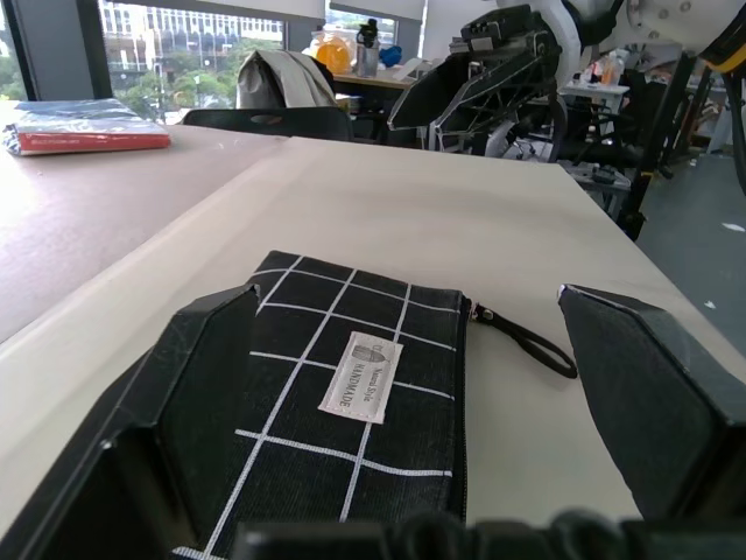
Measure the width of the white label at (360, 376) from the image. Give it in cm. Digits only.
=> 2.5
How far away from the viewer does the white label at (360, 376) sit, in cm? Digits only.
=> 20.9
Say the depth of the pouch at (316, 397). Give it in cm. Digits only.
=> 19.5
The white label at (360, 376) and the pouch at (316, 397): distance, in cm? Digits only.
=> 2.4
